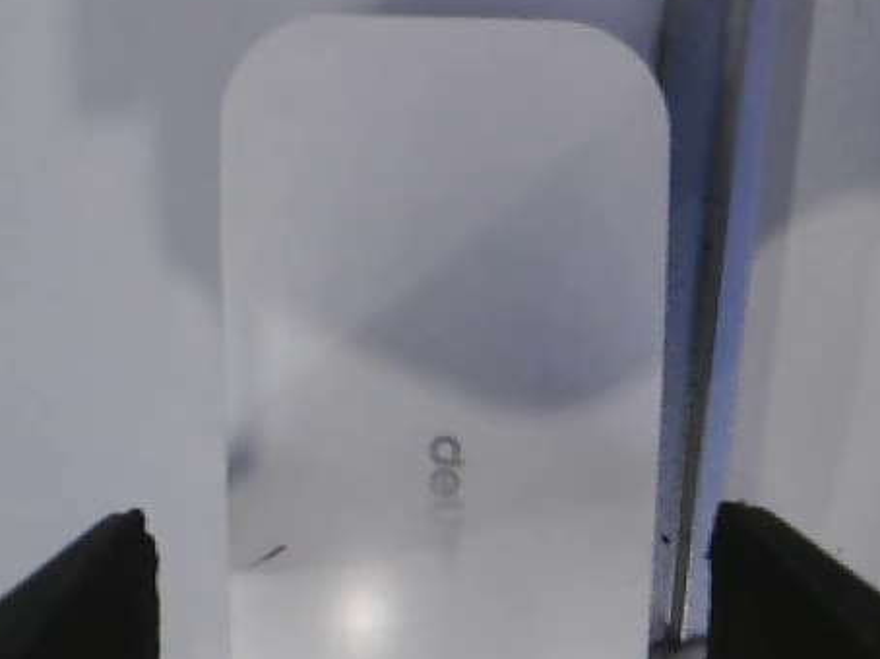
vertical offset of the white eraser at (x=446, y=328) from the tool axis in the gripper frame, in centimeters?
Move 2.3cm up.

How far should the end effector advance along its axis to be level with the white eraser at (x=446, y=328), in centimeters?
2.5cm in the pointing direction.

